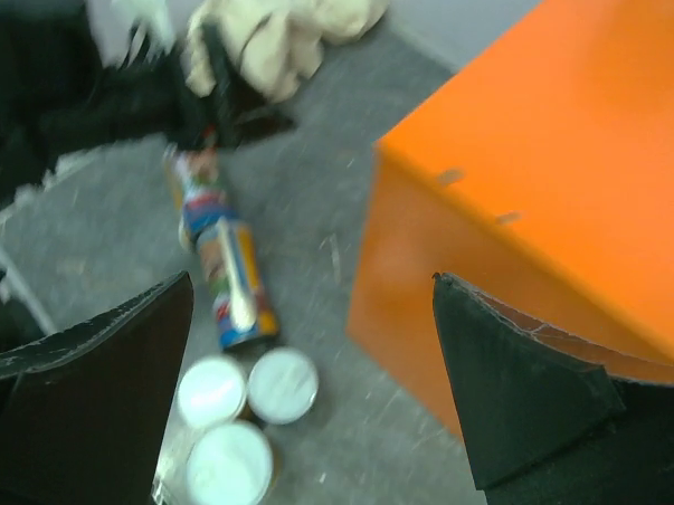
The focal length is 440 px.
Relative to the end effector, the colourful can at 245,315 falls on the left.
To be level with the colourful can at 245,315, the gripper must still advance 14.4 cm.
